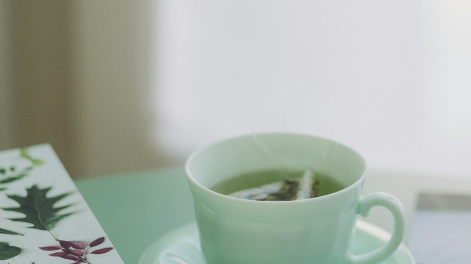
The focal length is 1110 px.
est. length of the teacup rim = 0.094m
